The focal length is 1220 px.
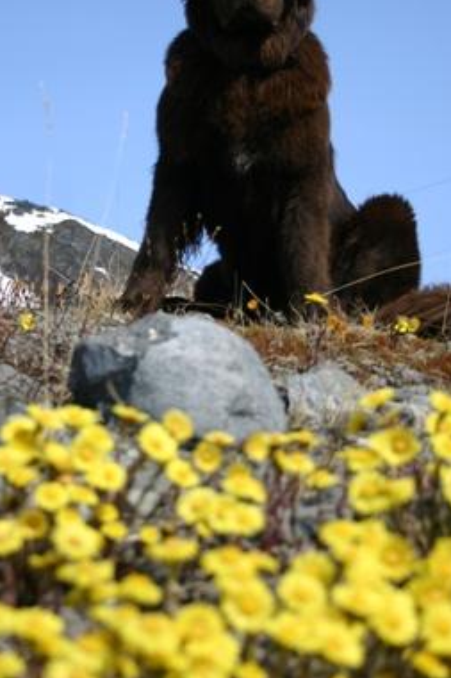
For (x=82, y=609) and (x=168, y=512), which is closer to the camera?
(x=82, y=609)

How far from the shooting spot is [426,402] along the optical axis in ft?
13.2

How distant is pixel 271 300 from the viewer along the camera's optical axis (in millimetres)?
6641

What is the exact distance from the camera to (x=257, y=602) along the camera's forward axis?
6.08ft

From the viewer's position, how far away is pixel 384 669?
78.2 inches

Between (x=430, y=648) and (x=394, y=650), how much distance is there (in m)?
0.21

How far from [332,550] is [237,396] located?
1.43m

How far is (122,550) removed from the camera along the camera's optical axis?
2.63 meters

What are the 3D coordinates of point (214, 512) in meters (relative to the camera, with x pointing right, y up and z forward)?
(-0.02, -0.32, 2.26)

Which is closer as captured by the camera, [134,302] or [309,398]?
[309,398]

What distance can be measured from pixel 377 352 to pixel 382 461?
104 inches

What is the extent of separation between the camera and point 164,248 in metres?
6.17

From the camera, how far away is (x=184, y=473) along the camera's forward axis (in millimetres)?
2379

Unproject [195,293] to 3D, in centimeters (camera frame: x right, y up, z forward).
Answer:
(-18, 27, 719)

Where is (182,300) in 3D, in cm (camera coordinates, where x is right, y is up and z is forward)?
(-24, 21, 676)

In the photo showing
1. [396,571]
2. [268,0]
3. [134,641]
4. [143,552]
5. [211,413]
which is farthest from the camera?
[268,0]

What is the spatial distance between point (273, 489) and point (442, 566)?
766mm

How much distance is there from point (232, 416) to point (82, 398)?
529 millimetres

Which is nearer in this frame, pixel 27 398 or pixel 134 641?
pixel 134 641

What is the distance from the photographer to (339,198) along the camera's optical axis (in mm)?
7078

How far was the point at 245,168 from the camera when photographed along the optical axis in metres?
6.00

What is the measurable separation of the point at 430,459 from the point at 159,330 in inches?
36.9

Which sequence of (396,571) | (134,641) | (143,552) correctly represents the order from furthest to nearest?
(143,552) > (396,571) > (134,641)
